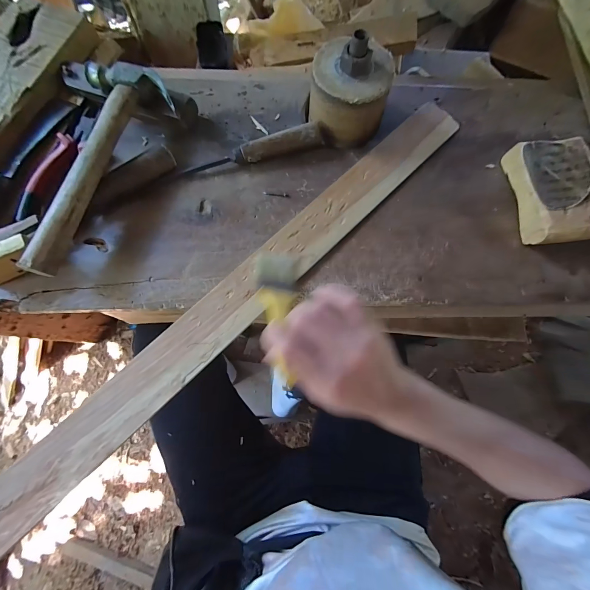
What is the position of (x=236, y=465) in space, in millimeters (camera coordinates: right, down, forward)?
(-105, 307, 507)

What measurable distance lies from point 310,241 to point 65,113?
383mm

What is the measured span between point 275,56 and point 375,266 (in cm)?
46.5

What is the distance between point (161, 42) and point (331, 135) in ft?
1.724

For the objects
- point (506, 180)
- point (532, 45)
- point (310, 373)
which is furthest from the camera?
point (532, 45)

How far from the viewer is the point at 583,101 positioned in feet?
1.373

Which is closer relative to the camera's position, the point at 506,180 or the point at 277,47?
the point at 506,180

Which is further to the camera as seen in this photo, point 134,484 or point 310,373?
point 134,484

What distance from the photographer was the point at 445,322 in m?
0.443

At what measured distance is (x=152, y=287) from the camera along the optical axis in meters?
0.353

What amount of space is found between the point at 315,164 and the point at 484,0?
1434 mm

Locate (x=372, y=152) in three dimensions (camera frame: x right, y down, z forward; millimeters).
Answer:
(108, -200, 395)

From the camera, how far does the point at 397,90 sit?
0.420 m

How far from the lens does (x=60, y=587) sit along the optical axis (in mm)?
924

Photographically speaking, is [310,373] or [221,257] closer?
[310,373]

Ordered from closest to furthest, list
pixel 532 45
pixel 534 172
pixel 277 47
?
pixel 534 172 → pixel 277 47 → pixel 532 45

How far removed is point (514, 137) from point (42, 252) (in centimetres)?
62.4

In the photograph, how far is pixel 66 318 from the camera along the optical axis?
35.18 inches

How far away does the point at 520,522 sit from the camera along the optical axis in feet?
0.904

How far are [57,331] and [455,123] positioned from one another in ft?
3.727

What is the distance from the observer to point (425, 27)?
1.253m

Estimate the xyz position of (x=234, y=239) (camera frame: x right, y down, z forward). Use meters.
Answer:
(-0.078, -0.072, 0.367)

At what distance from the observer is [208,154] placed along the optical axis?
396mm
